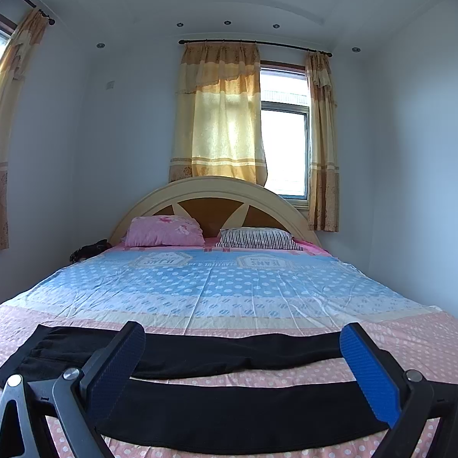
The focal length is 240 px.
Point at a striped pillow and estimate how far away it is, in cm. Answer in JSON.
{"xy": [248, 238], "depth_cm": 175.8}
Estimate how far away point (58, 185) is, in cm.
163.3
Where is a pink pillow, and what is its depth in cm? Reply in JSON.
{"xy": [161, 229], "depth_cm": 159.8}
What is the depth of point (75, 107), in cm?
160.9
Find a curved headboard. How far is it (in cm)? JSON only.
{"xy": [218, 203], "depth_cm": 198.2}
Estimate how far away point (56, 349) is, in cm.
38.6
